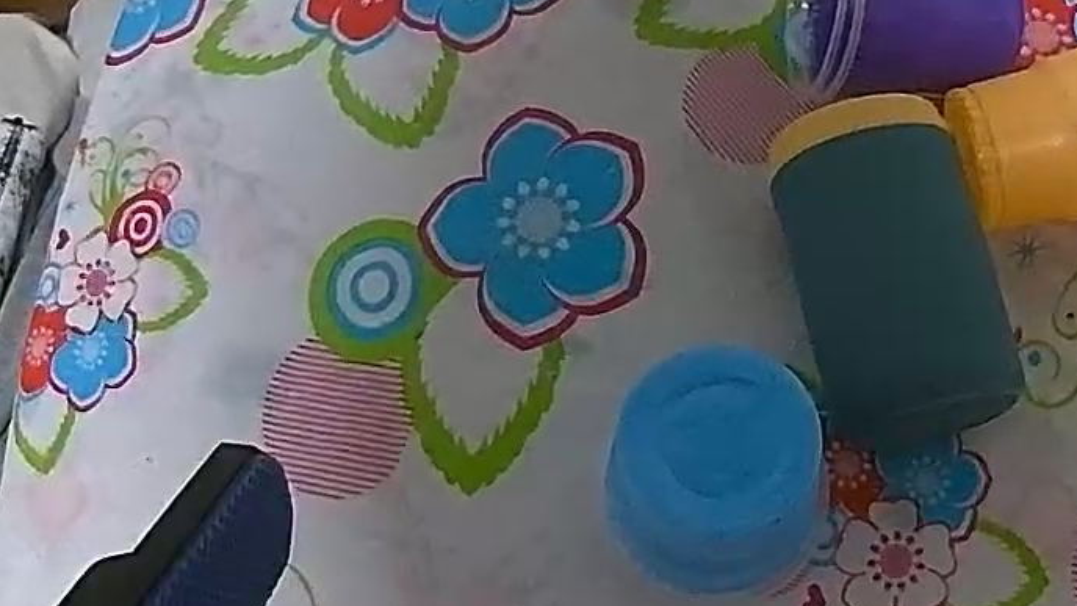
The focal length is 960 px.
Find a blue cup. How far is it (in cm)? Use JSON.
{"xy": [716, 470], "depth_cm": 24.0}
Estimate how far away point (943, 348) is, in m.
0.287
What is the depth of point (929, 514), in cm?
30.8
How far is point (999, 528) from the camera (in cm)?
30.5
